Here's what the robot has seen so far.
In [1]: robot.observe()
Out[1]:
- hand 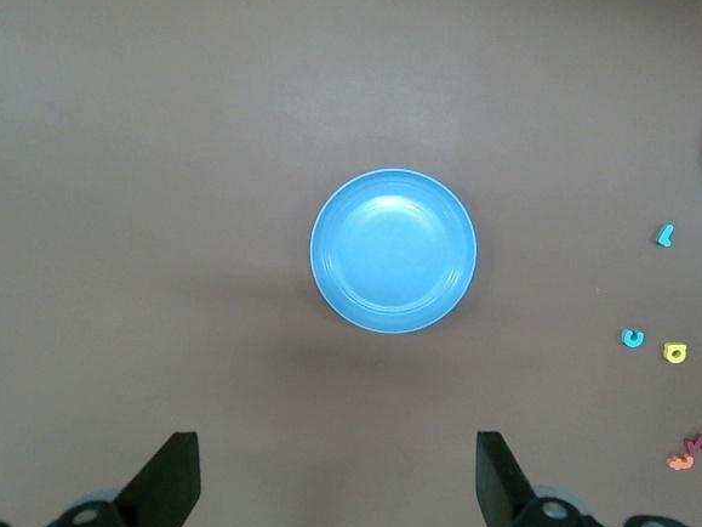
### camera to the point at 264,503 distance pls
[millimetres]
641

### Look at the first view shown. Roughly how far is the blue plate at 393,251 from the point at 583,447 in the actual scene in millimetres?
371

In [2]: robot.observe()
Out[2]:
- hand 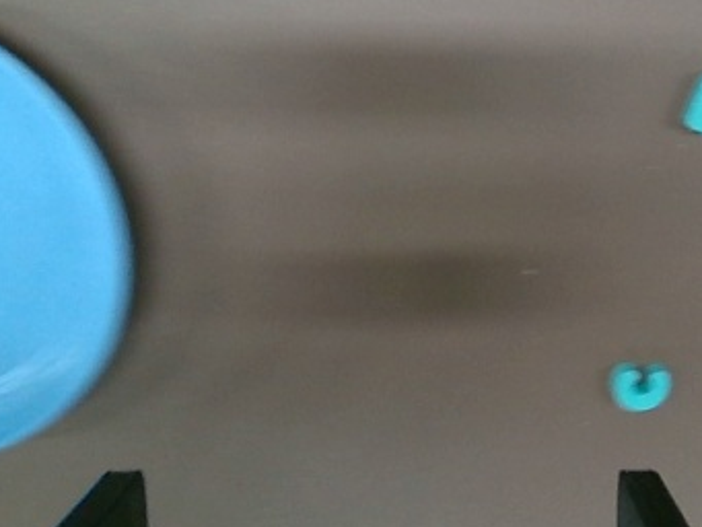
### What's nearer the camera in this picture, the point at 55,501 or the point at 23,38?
point at 23,38

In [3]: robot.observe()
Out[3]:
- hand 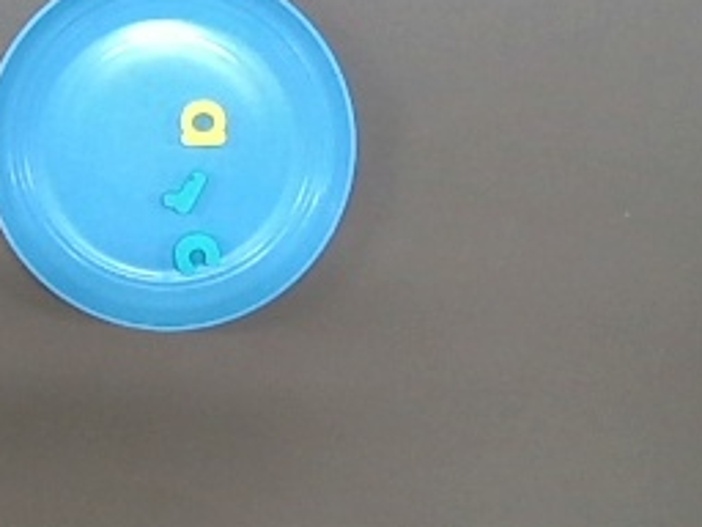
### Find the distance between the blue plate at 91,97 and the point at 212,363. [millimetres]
165

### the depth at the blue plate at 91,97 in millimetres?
552

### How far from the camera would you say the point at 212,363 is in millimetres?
606

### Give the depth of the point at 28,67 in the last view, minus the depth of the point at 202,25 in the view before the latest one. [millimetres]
217

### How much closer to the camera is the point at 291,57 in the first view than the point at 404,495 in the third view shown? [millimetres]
97

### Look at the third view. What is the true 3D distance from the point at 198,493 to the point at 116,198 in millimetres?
179

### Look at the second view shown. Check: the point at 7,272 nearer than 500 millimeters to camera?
yes

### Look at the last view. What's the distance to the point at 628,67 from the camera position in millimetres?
623

